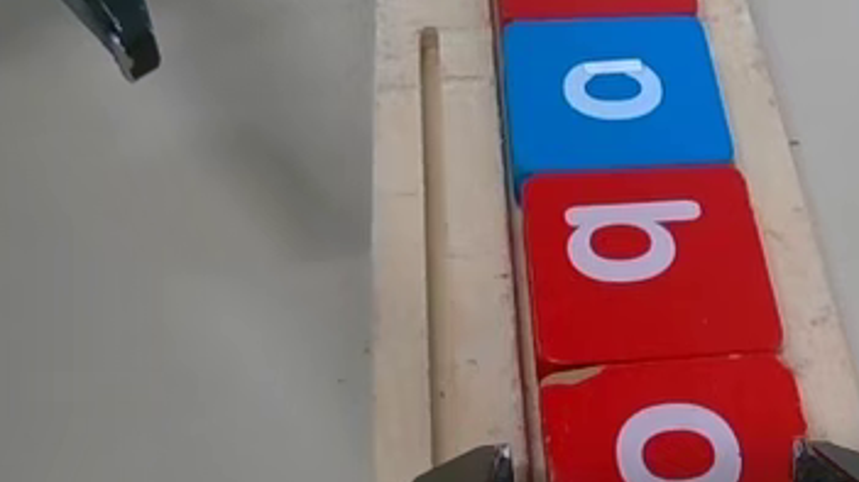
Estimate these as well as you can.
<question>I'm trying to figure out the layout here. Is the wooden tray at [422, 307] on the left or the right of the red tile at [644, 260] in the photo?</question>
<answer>Left.</answer>
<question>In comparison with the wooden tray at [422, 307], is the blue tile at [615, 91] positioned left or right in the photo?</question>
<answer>Right.</answer>
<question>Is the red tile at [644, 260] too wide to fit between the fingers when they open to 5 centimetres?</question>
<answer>Nope.</answer>
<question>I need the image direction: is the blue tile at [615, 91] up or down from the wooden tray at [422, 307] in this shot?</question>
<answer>Up.</answer>
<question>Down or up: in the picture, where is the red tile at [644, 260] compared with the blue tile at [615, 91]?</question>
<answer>Down.</answer>
